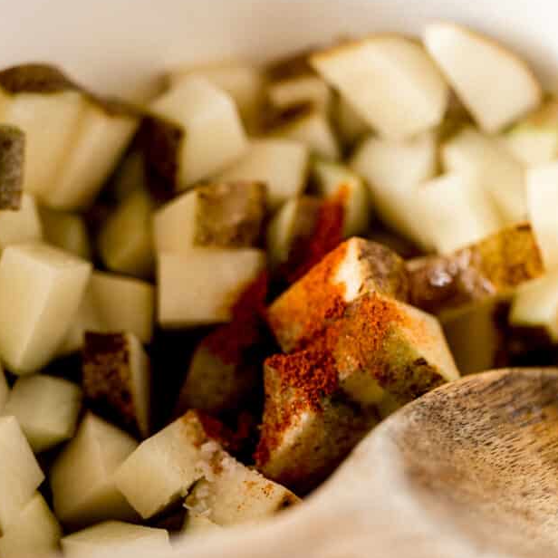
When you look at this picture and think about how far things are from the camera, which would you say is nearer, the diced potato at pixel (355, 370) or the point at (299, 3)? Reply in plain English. Should be the diced potato at pixel (355, 370).
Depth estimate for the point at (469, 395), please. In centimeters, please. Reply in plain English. I'd estimate 17.9 cm.
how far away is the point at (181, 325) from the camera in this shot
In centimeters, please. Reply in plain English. 19.6 cm or so.
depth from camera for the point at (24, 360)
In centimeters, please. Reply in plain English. 18.5 cm, roughly.
